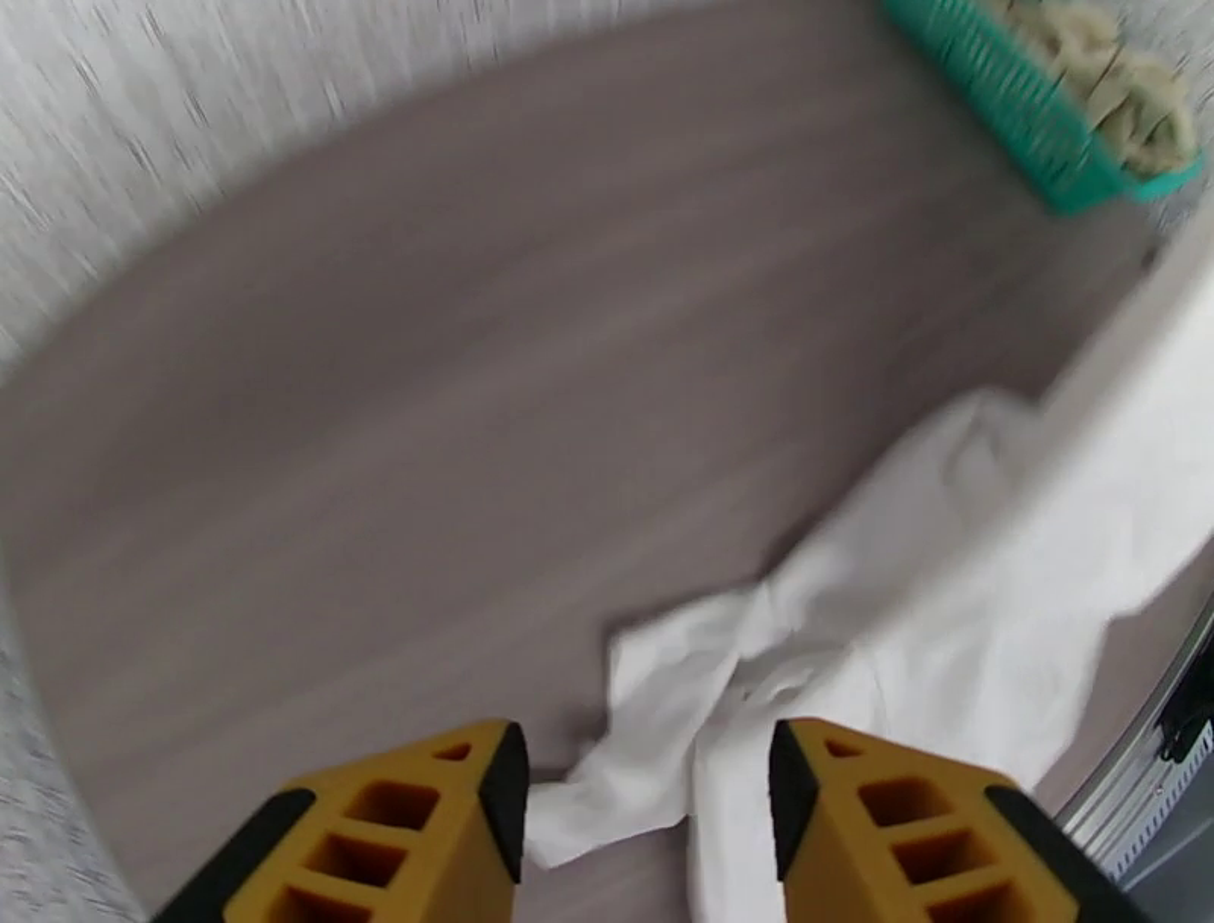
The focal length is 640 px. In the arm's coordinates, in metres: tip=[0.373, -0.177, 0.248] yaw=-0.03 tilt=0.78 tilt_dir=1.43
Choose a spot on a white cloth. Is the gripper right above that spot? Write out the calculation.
White cloth: at (938, 620)
Going straight down, the gripper lands at: (574, 676)
Error right in the image ≈ 0.207 m
Error up in the image ≈ 0.022 m
Image right, in the arm's axes = (cos(yaw), sin(yaw)) = (cos(-0.03), sin(-0.03)) = (1.000, -0.030)
Image up, in the arm's axes = (-sin(yaw), cos(yaw)) = (0.030, 1.000)
Move = error right × image right + error up × image up = 0.207 × (1.000, -0.030) + 0.022 × (0.030, 1.000) = (0.208, 0.016) m
Goal = tip + move = (0.373, -0.177) + (0.208, 0.016) = (0.581, -0.161) m
Distance to move = √(0.208² + 0.016²) = 0.209 m
Lined up (within 0.02 m)? 0.209 ≥ 0.02, so no
